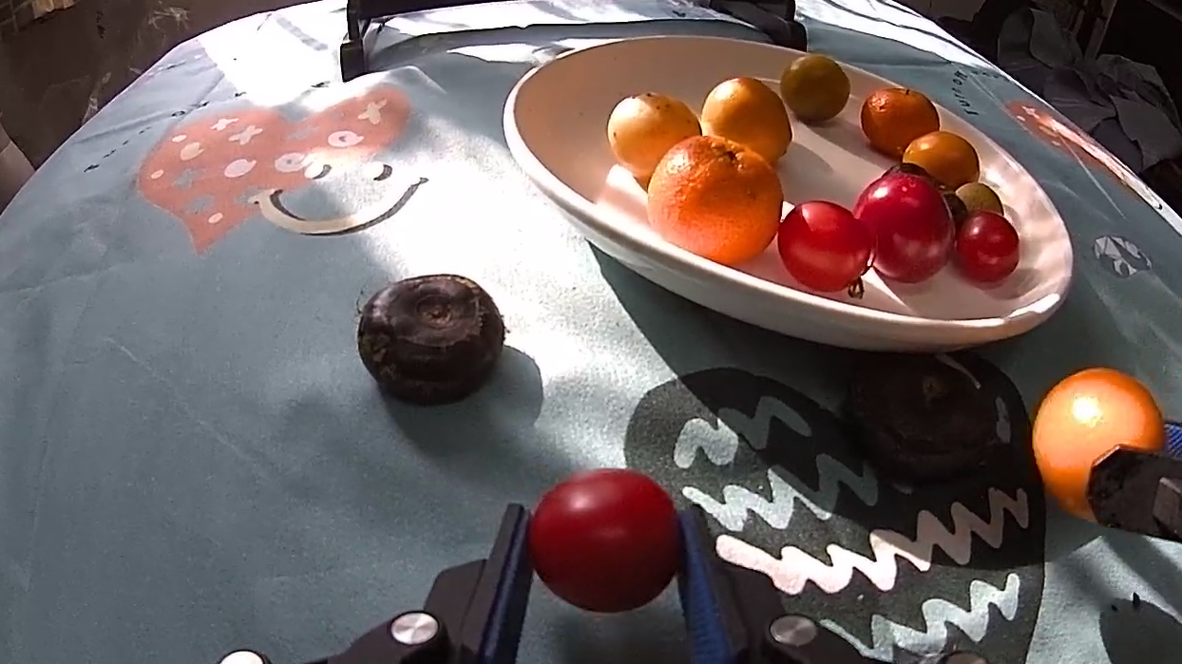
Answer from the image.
Wiping the photo from its right edge toward its left edge, which gets reached sooner, the dark round fruit at 429,332 or the red tomato at 983,241? -> the red tomato
Would a leftward swipe starting at the dark round fruit at 429,332, as seen by the camera, head toward the red tomato at 983,241? -> no
